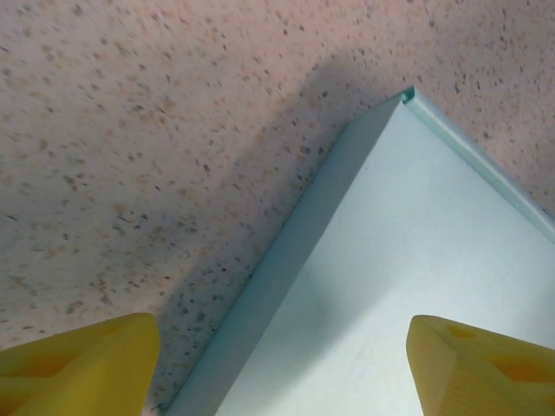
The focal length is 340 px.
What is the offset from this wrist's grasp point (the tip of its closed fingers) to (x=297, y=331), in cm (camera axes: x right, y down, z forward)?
(0.5, 0.5, 1.5)

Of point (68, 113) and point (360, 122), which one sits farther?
point (360, 122)

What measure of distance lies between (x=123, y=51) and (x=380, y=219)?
0.11 m

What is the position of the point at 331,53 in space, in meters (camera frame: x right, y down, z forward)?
(0.025, -0.072, 0.157)

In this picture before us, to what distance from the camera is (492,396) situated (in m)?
0.06

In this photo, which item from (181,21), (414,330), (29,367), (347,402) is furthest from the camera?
(181,21)

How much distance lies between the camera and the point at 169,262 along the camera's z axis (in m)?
0.13

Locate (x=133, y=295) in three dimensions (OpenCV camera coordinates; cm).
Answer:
(-5.4, 3.4, 12.8)

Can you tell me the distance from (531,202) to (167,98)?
15.1 cm

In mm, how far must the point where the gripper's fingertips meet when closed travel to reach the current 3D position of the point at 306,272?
22

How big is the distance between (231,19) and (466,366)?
146mm

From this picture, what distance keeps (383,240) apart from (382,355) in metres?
0.04

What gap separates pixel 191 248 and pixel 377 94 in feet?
0.37

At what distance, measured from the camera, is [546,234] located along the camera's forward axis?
140 millimetres

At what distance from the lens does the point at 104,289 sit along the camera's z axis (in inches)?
4.90

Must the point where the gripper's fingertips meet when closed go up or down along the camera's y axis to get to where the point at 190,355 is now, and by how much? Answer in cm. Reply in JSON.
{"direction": "down", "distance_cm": 2.5}

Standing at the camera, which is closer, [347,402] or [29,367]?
[29,367]

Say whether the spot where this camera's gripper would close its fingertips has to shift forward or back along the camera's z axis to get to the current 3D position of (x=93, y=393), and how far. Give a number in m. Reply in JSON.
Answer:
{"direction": "back", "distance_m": 0.029}

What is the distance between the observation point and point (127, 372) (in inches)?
3.04

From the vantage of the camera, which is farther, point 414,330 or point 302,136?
point 302,136

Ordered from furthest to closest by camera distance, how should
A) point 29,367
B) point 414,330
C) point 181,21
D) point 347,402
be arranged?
point 181,21 > point 347,402 > point 414,330 > point 29,367

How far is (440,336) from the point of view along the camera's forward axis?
7.5cm

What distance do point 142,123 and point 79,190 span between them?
34 mm

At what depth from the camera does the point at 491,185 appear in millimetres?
131

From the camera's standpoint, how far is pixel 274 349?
10.5cm

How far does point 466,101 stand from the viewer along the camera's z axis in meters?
0.18

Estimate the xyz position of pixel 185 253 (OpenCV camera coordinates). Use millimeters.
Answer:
(-37, 18, 134)
